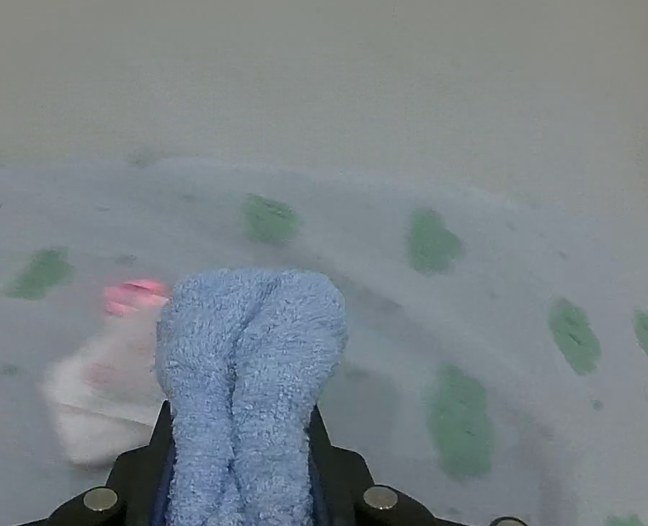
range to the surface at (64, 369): 18.8 cm
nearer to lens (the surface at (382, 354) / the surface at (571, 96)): the surface at (382, 354)
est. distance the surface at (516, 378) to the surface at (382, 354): 8.4 cm
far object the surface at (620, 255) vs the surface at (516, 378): the surface at (620, 255)
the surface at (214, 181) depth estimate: 37.1 cm
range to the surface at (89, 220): 33.0 cm
